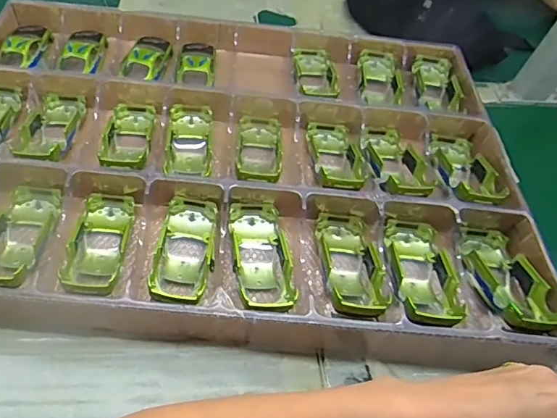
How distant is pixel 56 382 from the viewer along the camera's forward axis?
0.361 meters

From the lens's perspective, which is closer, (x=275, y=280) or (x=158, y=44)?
(x=275, y=280)

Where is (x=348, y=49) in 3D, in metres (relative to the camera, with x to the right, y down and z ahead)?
(0.095, -0.224, 0.677)

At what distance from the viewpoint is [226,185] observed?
476mm

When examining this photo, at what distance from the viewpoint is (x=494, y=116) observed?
0.790m

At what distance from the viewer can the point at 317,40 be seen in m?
0.689

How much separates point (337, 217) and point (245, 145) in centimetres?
15.0

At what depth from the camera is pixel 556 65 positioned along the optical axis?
0.726m

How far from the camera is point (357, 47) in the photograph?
695 millimetres

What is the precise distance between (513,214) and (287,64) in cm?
35.2

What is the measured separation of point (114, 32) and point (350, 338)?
525 millimetres

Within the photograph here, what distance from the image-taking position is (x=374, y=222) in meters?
0.510

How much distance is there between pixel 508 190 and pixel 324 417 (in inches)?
14.82

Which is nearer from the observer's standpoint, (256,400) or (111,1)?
(256,400)

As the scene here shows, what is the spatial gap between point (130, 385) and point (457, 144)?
1.650ft

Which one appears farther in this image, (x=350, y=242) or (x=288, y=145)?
(x=288, y=145)

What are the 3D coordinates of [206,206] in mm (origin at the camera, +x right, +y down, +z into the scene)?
(-79, -2, 487)

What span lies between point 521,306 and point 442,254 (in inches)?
3.73

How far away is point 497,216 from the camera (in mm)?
535

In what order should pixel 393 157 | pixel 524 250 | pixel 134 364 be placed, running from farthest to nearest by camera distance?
pixel 393 157 → pixel 524 250 → pixel 134 364

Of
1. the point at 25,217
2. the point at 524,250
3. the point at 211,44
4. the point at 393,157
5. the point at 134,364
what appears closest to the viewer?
the point at 134,364

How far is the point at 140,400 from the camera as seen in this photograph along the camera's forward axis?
1.204 ft

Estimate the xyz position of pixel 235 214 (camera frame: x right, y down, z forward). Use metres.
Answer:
(-0.048, 0.006, 0.492)
